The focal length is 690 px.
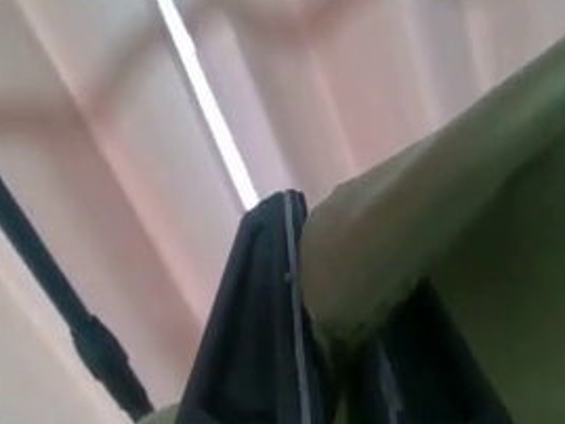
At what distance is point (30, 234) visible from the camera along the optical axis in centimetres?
46.8

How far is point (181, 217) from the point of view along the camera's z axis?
28.22 inches

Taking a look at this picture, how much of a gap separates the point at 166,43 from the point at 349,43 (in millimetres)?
175

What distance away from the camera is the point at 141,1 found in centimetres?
55.5

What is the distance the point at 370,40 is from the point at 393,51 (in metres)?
0.023

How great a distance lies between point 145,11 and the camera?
56.0cm

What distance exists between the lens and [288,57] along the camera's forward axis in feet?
2.154

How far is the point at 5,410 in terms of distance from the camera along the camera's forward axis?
781 millimetres

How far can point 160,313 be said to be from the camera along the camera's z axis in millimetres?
802

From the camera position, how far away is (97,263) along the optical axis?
28.26 inches

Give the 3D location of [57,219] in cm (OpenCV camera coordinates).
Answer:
(-22.4, 0.6, 67.1)

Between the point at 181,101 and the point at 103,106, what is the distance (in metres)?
0.088

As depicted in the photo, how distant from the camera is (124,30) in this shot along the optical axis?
0.571m

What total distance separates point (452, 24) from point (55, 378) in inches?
23.34

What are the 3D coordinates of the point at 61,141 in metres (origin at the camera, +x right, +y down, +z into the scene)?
(-0.215, -0.069, 0.659)

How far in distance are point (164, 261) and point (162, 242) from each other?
0.032 metres

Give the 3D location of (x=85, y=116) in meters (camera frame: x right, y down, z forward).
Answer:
(-0.195, -0.094, 0.669)

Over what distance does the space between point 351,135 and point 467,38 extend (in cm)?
15.0
